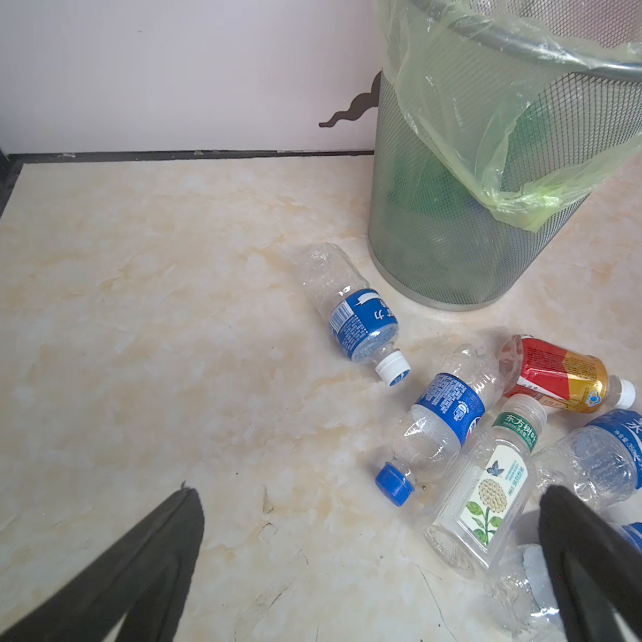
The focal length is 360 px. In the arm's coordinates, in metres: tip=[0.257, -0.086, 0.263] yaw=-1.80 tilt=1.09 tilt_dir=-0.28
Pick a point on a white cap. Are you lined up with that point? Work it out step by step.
White cap: at (391, 368)
Where the gripper would land if lowered straight down: (333, 562)
Offset right in the image ≈ 0.048 m
Offset up in the image ≈ 0.146 m
Image right, in the arm's axes = (cos(yaw), sin(yaw)) = (cos(-1.80), sin(-1.80)) = (-0.227, -0.974)
Image up, in the arm's axes = (-sin(yaw), cos(yaw)) = (0.974, -0.227)
Move = offset right × image right + offset up × image up = 0.048 × (-0.227, -0.974) + 0.146 × (0.974, -0.227) = (0.131, -0.080) m
Goal = tip + move = (0.257, -0.086) + (0.131, -0.080) = (0.388, -0.166) m
Length of the move = √(0.131² + (-0.080)²) = 0.153 m
Lined up (within 0.02 m)? 0.153 ≥ 0.02, so no
